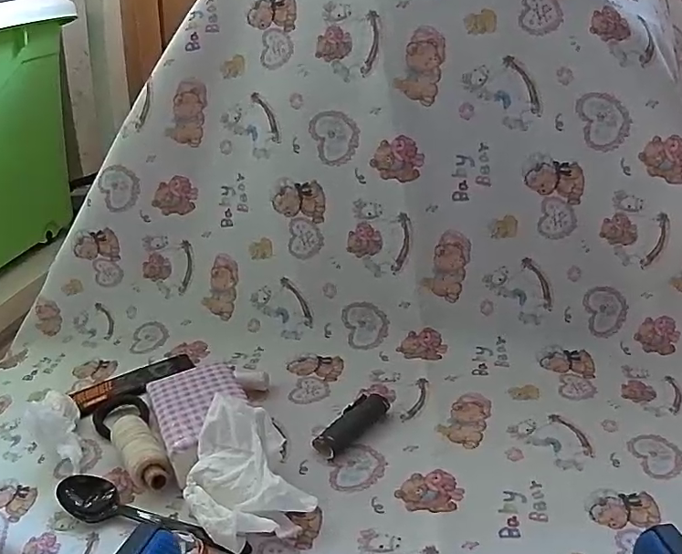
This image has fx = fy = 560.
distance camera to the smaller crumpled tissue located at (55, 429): 31.2 centimetres
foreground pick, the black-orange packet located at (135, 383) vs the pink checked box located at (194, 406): The pink checked box
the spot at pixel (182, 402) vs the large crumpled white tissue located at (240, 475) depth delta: 4.3 centimetres
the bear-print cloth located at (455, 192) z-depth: 34.7 centimetres
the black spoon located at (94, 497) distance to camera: 25.5 centimetres
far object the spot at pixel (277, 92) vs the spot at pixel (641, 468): The spot at pixel (277, 92)
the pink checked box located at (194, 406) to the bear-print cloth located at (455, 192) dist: 20.2 centimetres
